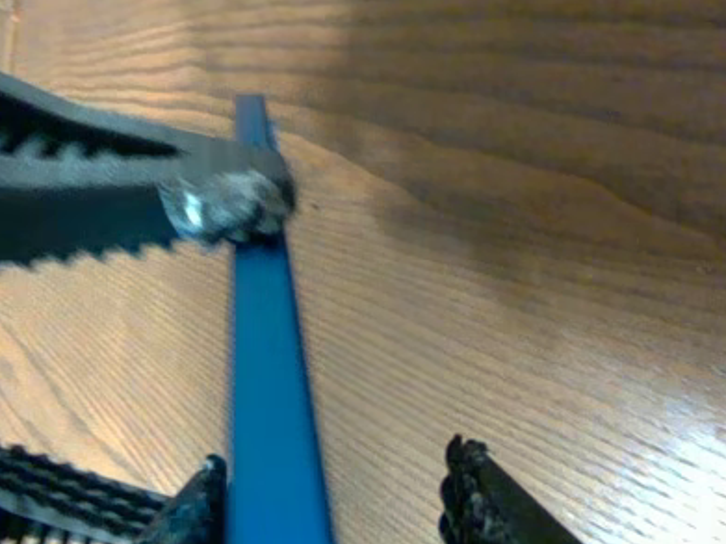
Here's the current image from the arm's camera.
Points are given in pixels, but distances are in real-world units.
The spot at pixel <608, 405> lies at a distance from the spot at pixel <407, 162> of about 9.8 cm.
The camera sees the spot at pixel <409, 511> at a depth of 19.5 cm.
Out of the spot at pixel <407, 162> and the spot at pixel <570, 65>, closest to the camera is the spot at pixel <570, 65>.
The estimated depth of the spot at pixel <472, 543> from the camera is 8.2 cm.
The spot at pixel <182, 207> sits 6.8 cm from the camera.
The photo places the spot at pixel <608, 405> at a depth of 15.2 cm.
